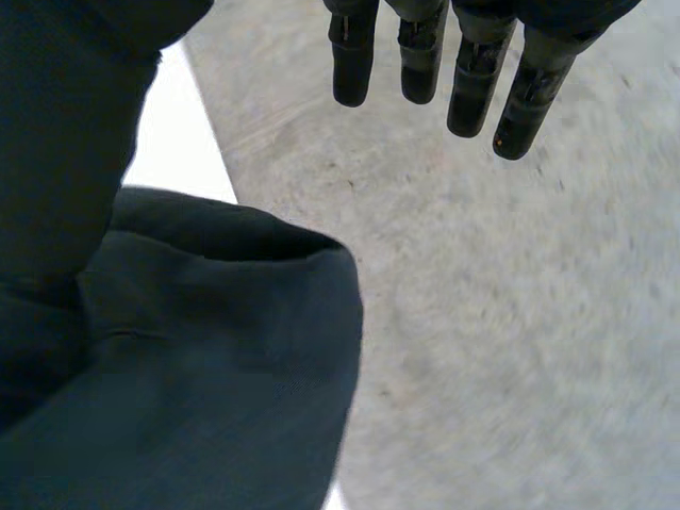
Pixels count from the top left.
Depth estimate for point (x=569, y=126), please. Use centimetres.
Roughly 50.4 centimetres from the viewpoint.
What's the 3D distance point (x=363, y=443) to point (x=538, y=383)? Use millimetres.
They're about 235 millimetres apart.
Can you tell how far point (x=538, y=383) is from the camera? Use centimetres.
Roughly 50.2 centimetres.
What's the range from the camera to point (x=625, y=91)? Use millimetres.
I'd estimate 488 millimetres.
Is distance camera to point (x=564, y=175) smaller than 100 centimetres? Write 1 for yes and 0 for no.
1
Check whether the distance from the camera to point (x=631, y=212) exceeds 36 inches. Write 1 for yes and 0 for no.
0
